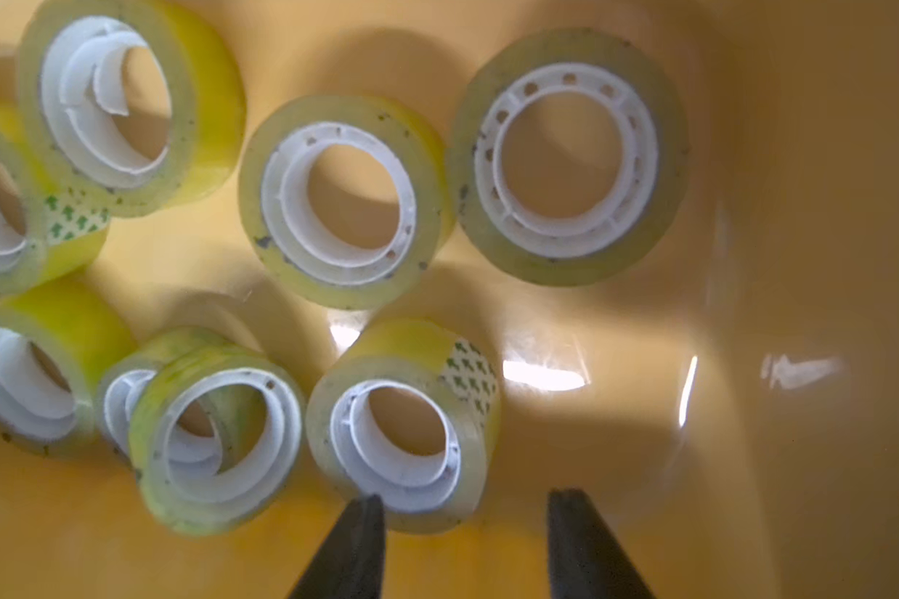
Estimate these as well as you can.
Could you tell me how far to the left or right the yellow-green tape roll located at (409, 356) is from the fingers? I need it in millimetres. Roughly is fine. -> 10 mm to the left.
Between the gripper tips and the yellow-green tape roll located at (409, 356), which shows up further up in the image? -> In the image, the yellow-green tape roll located at (409, 356) appears further up.
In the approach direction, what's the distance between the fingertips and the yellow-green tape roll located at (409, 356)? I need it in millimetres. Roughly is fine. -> I'd say 27 mm.
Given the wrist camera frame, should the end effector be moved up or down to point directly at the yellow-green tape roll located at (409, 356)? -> That's a move up.
